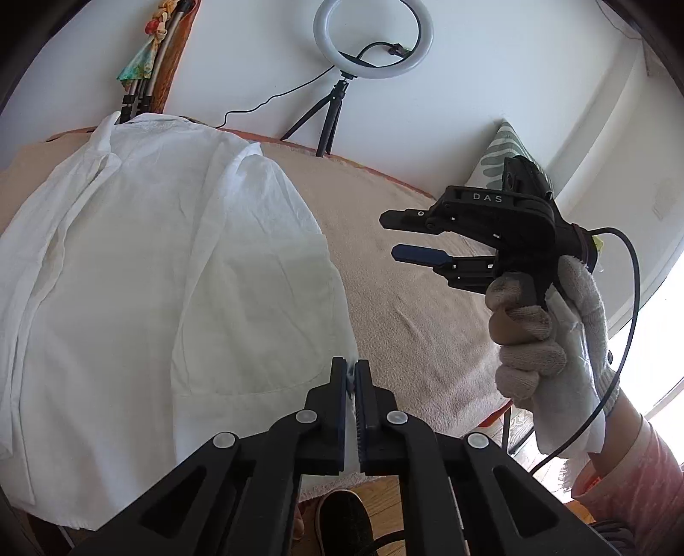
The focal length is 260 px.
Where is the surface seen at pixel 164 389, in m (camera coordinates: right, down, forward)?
(-0.100, 0.053, 0.114)

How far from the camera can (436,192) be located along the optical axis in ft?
2.706

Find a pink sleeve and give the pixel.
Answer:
(632, 483)

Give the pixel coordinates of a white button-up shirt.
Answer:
(148,278)

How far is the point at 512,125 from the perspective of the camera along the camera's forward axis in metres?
0.649

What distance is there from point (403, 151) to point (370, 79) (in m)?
0.245

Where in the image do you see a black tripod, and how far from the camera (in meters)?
[333, 113], 0.463 meters

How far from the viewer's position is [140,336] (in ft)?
0.397

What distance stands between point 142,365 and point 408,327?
0.738ft

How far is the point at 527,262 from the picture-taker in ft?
0.524

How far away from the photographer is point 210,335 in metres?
0.148

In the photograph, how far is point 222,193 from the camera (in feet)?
0.773

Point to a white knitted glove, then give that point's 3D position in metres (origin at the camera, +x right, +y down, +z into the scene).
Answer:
(550, 342), at (0.138, 0.032, 0.135)

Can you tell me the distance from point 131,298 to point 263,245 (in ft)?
0.396

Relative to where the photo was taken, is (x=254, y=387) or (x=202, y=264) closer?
(x=254, y=387)

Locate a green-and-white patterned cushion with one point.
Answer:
(500,154)

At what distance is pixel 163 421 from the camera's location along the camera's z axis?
0.337 feet

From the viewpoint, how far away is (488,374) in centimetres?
26.3

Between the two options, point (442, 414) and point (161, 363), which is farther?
point (442, 414)

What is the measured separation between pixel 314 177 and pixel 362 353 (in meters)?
0.326

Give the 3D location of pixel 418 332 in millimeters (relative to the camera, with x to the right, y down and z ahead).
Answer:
(73, 38, 254)

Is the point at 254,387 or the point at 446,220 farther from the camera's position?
the point at 446,220
